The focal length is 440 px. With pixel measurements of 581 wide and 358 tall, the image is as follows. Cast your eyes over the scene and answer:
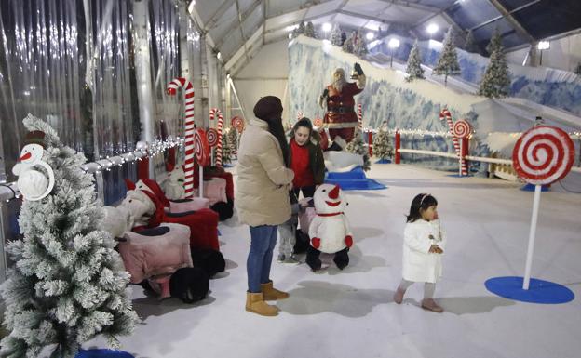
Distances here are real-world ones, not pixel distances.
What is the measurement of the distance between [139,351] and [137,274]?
544 millimetres

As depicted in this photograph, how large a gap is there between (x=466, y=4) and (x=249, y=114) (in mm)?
11343

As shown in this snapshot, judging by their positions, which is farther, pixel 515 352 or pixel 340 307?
pixel 340 307

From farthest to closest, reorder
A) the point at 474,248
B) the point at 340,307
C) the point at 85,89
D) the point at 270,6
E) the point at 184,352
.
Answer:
the point at 270,6
the point at 474,248
the point at 85,89
the point at 340,307
the point at 184,352

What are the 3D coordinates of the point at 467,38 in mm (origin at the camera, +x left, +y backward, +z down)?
(-6495, -16234, -5148)

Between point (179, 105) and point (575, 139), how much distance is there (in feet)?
22.5

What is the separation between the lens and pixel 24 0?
2598 millimetres

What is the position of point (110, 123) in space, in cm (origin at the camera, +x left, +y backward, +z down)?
(172, -422, -53)

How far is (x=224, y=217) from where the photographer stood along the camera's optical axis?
5.34 m

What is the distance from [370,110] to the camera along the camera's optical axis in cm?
1395

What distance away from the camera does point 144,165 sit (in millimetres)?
4969

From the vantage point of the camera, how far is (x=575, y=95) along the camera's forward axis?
11203 millimetres

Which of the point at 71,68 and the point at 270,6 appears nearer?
the point at 71,68

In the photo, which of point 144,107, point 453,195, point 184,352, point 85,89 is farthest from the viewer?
point 453,195

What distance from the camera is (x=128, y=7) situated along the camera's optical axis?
496 centimetres

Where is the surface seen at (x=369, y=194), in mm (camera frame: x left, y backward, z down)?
(-1264, -7125, 254)

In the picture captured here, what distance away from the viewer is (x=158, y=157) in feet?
20.4

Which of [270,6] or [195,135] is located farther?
[270,6]

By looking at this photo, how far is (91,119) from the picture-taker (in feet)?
12.2

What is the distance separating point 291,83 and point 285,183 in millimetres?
16651

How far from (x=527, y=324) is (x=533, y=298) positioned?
0.45 m

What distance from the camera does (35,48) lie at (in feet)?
9.06

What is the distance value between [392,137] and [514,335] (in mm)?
10384
